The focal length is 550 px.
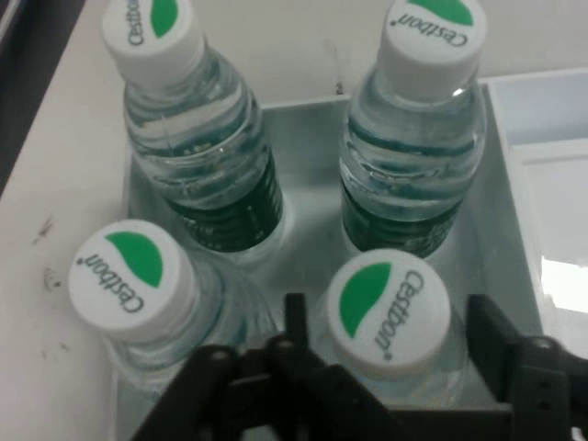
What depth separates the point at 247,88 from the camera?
230 millimetres

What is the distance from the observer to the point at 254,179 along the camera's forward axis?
25.5 cm

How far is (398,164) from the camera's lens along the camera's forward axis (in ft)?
0.695

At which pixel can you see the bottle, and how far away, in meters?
(390, 313), 0.152 meters

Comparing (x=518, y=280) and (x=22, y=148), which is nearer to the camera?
(x=518, y=280)

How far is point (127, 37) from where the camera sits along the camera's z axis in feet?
0.592

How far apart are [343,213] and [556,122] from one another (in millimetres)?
136

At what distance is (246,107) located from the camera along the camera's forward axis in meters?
0.224

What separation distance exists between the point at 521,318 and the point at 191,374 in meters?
0.195

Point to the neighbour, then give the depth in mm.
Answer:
[133, 286], 147 mm

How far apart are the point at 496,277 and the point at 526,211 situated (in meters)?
0.054

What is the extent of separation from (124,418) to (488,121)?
0.228 m

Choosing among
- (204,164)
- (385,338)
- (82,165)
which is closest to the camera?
(385,338)

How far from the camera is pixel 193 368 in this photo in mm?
121

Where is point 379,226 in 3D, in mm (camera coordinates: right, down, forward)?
(39, 3, 257)

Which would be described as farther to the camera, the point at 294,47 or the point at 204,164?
the point at 294,47

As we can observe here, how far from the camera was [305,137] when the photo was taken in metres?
0.323

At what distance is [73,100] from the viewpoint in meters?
0.409

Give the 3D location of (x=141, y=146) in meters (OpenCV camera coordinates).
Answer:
(-0.061, -0.030, 0.224)
